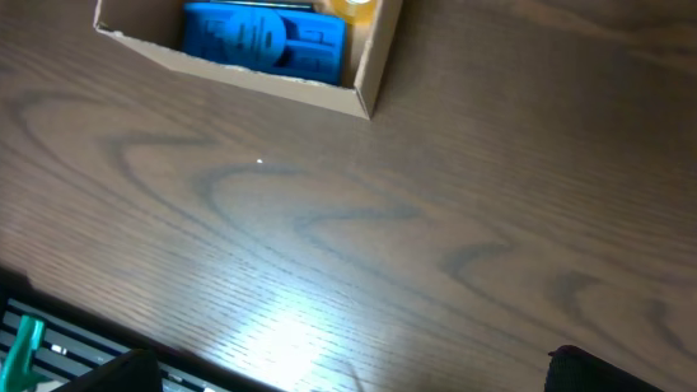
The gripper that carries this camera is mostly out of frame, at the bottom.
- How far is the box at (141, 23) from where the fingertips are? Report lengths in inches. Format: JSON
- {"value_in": 13.2}
